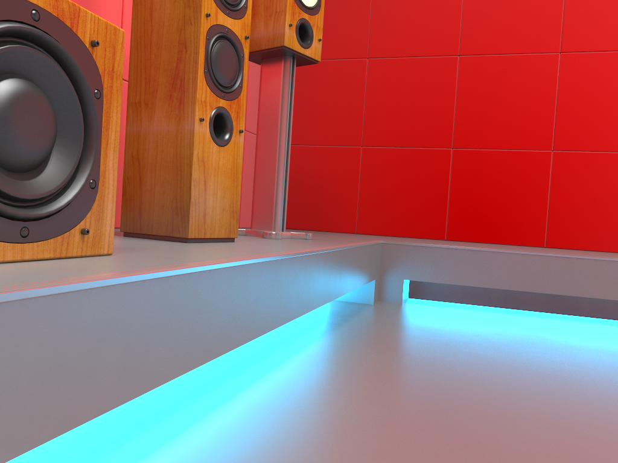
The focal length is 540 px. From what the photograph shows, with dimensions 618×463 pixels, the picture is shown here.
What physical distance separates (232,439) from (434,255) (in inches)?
59.6

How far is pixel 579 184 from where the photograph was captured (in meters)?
2.71

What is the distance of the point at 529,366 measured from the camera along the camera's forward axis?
4.32 ft

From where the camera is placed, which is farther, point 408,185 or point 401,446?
point 408,185

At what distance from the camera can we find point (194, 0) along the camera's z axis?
4.19 feet

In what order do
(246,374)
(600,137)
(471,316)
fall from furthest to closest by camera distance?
(600,137), (471,316), (246,374)

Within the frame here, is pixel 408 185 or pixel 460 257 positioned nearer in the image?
pixel 460 257

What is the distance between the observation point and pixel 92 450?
719 mm

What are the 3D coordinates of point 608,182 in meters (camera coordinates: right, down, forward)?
(1.49, -0.25, 2.67)

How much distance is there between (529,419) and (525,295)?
1.39 m

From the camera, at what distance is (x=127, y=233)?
54.5 inches

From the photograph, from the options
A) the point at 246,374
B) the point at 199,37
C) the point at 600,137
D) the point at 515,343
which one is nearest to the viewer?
the point at 246,374

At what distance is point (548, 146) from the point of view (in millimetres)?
2752

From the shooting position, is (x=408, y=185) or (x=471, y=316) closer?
(x=471, y=316)

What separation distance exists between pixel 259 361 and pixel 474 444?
0.53m

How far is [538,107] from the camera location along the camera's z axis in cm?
276

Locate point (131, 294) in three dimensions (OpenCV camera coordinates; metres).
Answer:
(-0.21, 0.07, 0.62)

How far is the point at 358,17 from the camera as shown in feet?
10.0

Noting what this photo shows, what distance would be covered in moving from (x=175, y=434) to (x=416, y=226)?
2.33 meters

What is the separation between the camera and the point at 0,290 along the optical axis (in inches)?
17.8

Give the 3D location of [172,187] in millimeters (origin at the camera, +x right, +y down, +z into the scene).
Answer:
(-334, -107, 1307)

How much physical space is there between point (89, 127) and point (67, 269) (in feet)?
0.82

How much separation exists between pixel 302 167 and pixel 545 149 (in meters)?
1.32
